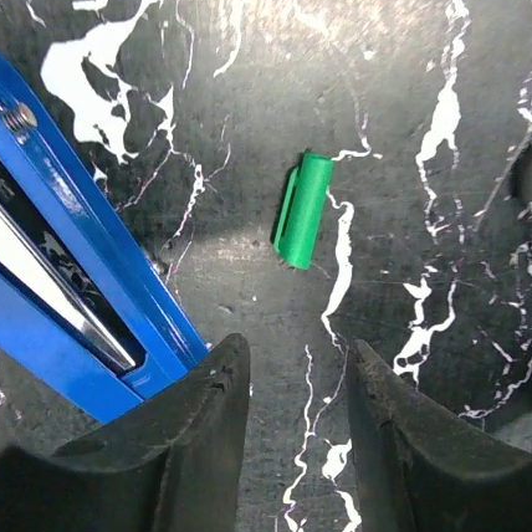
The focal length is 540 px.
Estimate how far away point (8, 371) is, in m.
0.201
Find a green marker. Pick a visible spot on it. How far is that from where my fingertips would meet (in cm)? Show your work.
Where the fingertips would meet: at (294, 348), depth: about 14.9 cm
Green marker: at (311, 177), depth: about 18.8 cm
Forward = object depth - fingertip depth = 18.8 - 14.9 = 3.9 cm
Right of the fingertips: about 0.5 cm
Down from the fingertips: about -5.5 cm
Distance = sqrt(forward^2 + right^2 + down^2) = sqrt(3.9^2 + 0.5^2 + (-5.5)^2) = 6.8 cm
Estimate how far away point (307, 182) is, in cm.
18.9
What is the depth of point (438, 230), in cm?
22.3
